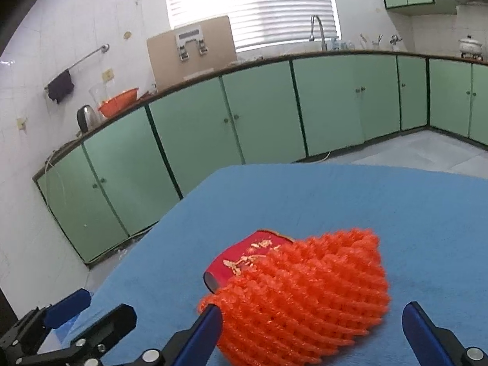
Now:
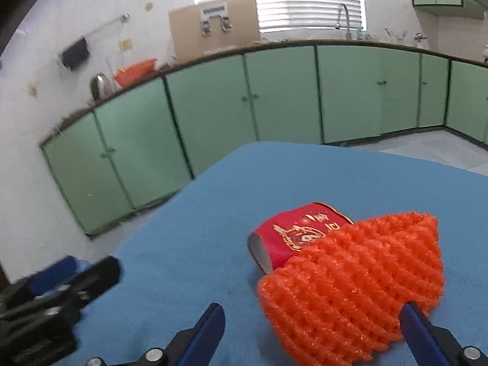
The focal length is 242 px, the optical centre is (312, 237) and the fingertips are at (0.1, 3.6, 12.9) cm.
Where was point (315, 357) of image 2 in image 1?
out of view
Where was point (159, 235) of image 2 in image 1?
[140, 263]
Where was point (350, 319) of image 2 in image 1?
[276, 338]
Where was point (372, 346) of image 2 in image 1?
[302, 359]
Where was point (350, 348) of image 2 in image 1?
[279, 361]
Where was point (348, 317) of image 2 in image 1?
[274, 336]
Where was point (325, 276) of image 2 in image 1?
[249, 301]
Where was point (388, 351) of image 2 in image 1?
[323, 363]
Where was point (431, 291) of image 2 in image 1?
[369, 310]
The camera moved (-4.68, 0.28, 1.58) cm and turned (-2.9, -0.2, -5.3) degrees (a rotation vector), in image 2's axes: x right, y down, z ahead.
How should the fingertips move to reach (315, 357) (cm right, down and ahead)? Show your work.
Match in image 1: out of view, so can't triangulate
Depth by eye: about 11.6 cm
Right of the camera: about 0.1 cm
Down from the camera: about 6.3 cm
Offset = (right, down, depth) - fingertips = (0.1, 6.3, 11.6) - (0.1, 3.6, 12.9) = (0.0, 2.7, -1.3) cm
Between the fingers? no
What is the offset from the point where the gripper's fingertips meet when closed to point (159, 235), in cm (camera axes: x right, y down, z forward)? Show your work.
Match in image 1: (140, 263)
Lens distortion: too large to triangulate
Depth by eye: about 25.1 cm
Right of the camera: about -18.7 cm
Down from the camera: about -0.2 cm
Offset = (right, down, depth) - fingertips = (-18.7, -0.2, 25.1) - (0.1, 3.6, 12.9) = (-18.8, -3.8, 12.2) cm
Between the fingers? no
